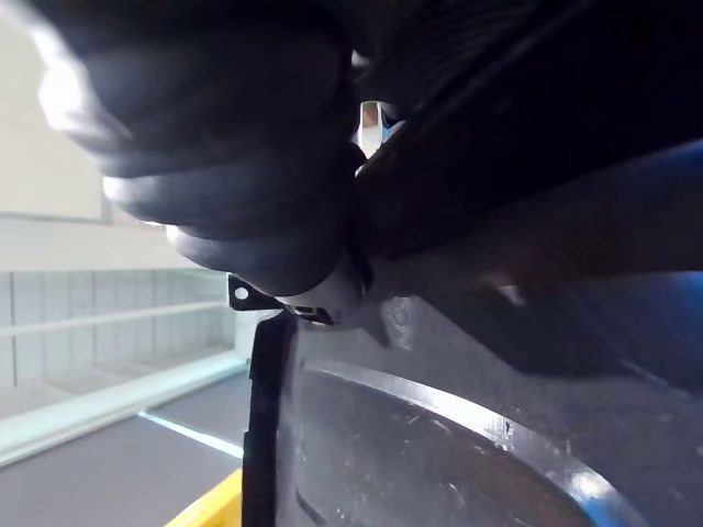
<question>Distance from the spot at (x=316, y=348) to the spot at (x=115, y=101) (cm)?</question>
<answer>8.0 centimetres</answer>
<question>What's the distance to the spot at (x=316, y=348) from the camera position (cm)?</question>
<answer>10.5 centimetres</answer>
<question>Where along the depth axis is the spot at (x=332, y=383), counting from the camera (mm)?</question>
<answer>102 millimetres</answer>
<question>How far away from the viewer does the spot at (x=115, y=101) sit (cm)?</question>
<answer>4.2 centimetres</answer>
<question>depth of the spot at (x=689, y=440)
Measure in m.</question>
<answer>0.046 metres</answer>
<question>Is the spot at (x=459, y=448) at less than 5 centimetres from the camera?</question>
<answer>no</answer>
